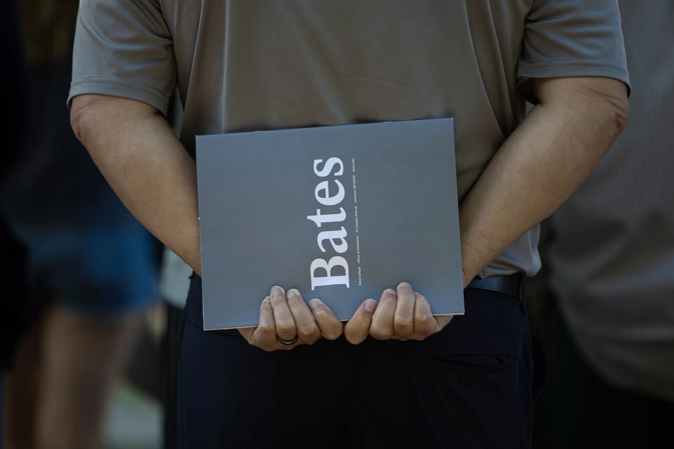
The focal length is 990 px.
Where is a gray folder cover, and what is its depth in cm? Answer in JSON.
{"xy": [328, 216], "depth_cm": 115.9}
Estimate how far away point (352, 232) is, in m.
1.157
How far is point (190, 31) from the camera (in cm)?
122.2
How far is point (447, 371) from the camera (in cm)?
121.2
